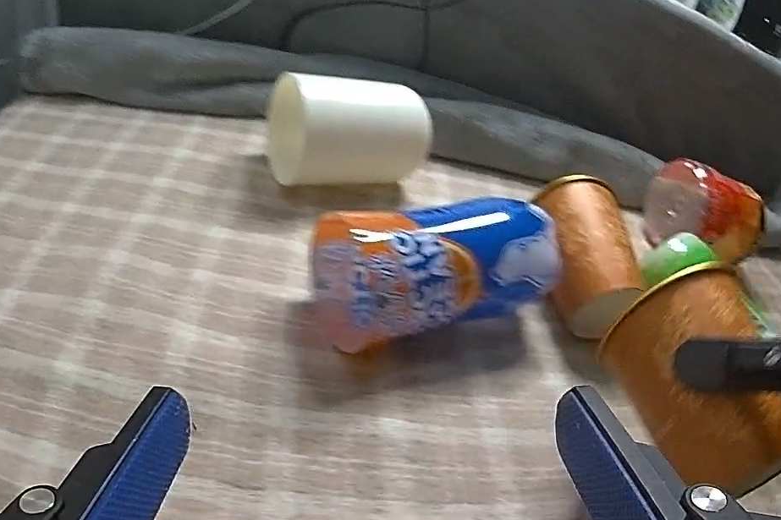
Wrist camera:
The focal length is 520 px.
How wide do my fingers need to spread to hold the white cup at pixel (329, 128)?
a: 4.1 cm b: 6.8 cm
b: 6.8 cm
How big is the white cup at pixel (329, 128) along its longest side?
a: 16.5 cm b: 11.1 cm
b: 11.1 cm
